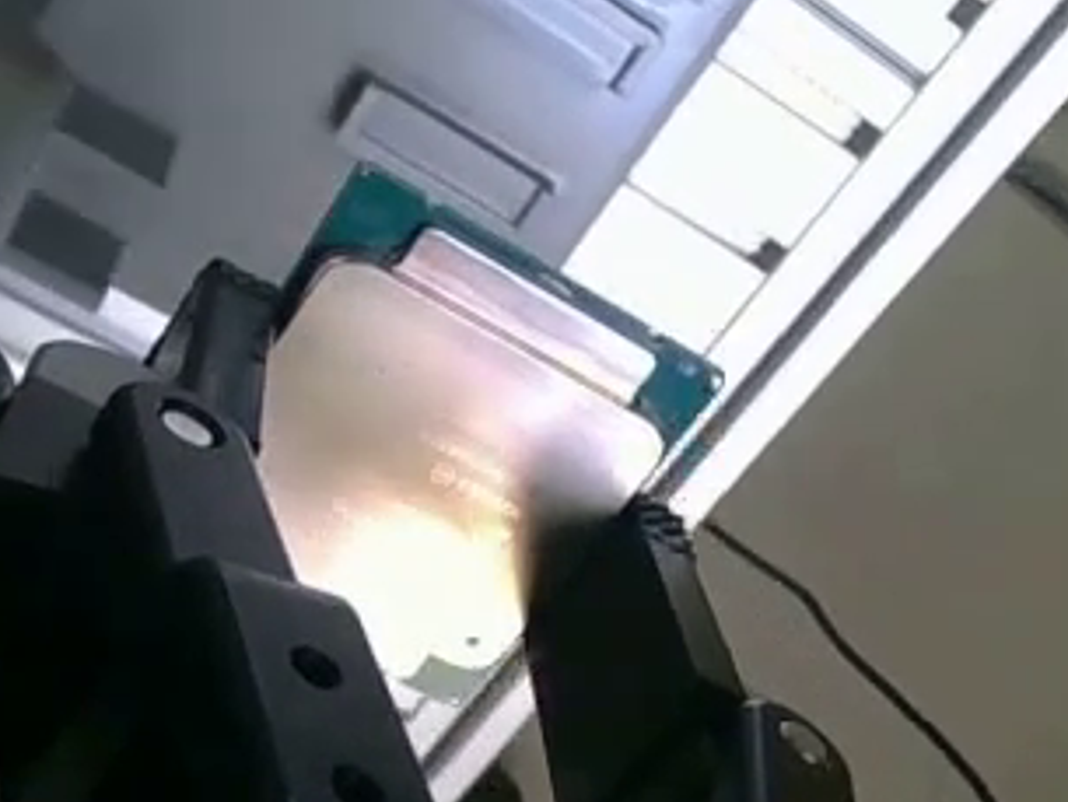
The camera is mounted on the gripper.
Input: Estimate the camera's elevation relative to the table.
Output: approximately 0.359 m
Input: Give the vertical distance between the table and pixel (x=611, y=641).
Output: approximately 0.250 m
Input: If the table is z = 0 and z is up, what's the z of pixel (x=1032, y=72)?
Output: approximately 0.000 m
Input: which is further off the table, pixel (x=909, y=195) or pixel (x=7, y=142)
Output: pixel (x=7, y=142)
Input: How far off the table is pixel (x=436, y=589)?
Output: approximately 0.237 m
